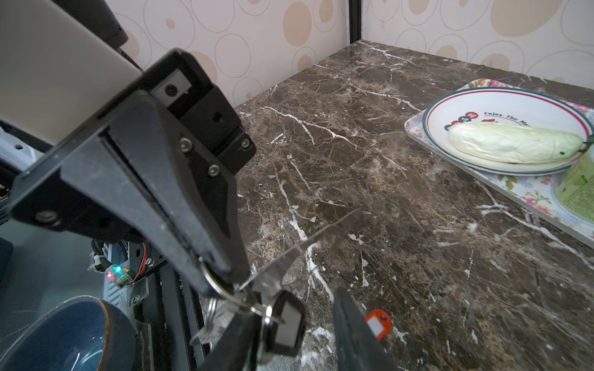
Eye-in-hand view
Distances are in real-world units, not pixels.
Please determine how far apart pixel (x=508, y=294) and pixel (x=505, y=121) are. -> Estimated: 27.2 centimeters.
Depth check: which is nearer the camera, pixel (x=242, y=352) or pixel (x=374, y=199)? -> Pixel (x=242, y=352) is nearer.
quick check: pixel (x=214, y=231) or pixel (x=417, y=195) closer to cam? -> Should be pixel (x=214, y=231).
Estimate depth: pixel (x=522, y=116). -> Around 33.6 centimeters.
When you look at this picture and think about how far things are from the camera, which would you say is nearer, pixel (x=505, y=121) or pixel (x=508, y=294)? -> That would be pixel (x=508, y=294).
